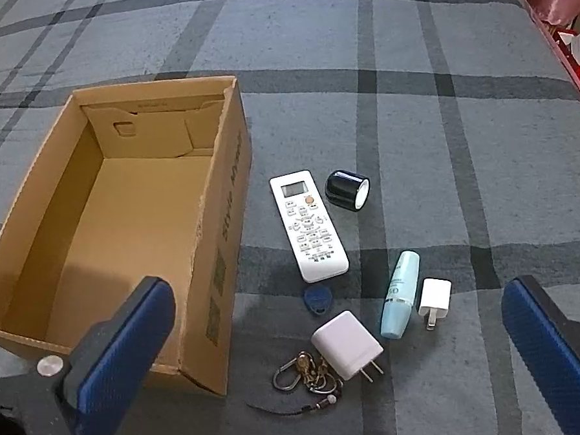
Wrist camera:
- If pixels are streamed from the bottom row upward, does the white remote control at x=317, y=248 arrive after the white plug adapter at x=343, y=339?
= yes
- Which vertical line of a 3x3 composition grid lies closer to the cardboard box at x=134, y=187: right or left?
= left
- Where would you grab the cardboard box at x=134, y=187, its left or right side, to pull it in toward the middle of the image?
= right
